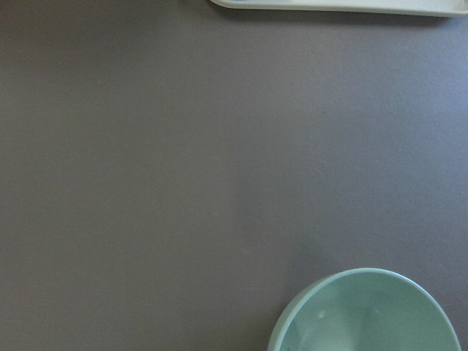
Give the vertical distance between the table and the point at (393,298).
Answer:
31 mm
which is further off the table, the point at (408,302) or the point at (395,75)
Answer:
the point at (408,302)
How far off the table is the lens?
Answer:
260 mm
